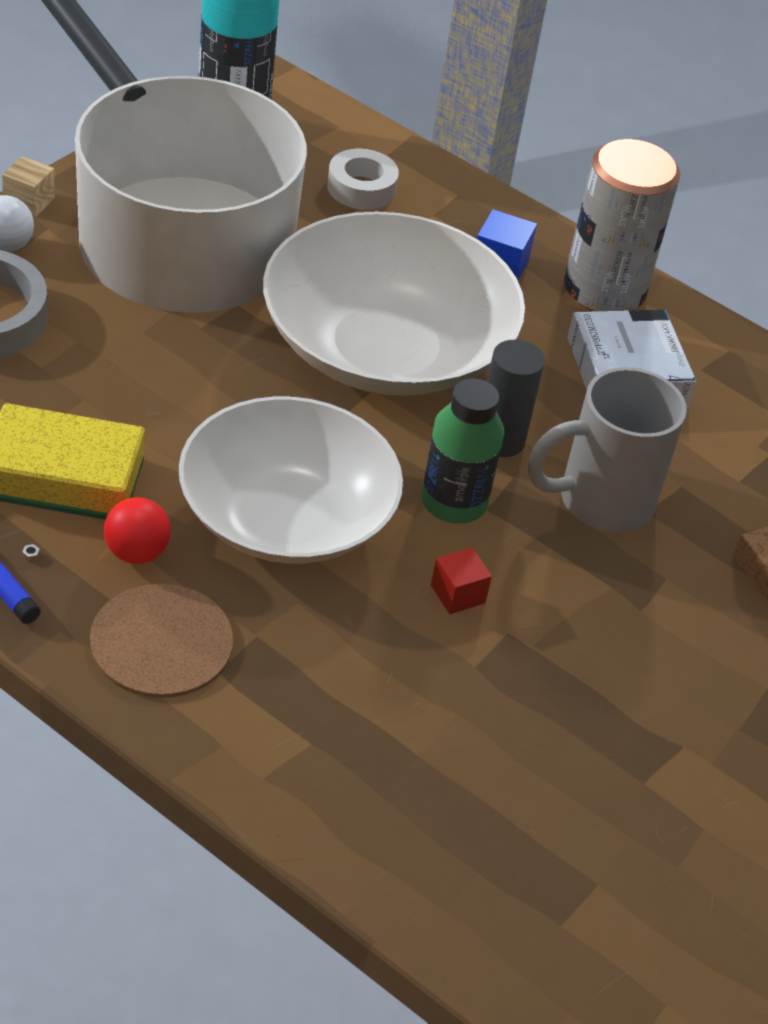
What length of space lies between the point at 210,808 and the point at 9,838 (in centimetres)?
110.4

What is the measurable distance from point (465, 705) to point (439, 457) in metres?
0.174

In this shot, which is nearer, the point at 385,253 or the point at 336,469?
the point at 336,469

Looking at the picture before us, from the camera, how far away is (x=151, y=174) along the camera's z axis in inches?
57.80

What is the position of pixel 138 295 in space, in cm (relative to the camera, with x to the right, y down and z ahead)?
(-18.2, -16.1, 136.7)

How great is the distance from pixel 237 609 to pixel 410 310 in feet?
1.072

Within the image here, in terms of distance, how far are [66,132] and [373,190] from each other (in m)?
1.702

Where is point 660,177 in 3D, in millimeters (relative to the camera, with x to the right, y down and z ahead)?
(203, -245, 1350)

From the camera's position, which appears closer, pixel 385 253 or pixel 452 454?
pixel 452 454

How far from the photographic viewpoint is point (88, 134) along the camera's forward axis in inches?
54.38

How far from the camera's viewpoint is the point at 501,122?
2870 mm

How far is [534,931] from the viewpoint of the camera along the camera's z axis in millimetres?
1040

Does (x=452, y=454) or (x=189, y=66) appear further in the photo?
(x=189, y=66)

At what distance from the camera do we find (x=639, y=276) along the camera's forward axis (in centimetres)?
140.0

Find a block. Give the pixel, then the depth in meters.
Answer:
(461,580), 1.181 meters

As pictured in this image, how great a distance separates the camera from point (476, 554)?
119.8cm

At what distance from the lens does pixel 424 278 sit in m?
1.406

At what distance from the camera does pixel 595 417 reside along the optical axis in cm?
120.9

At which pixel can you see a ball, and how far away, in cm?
(137, 530), 116.5 cm
